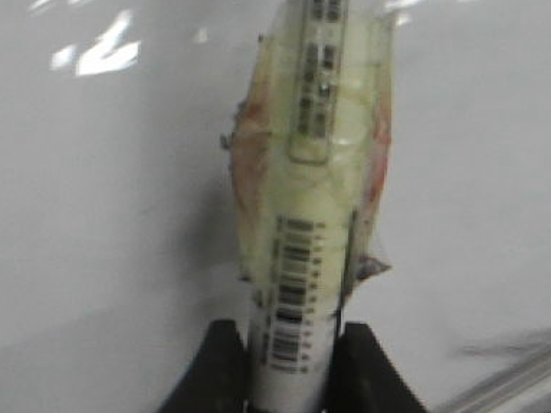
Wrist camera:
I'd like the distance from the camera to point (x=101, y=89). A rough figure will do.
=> 14 cm.
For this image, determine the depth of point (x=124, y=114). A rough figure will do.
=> 14 cm.
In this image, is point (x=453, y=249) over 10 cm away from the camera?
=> Yep.
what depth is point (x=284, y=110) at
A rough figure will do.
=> 11 cm.
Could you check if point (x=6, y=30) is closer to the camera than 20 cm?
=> Yep.
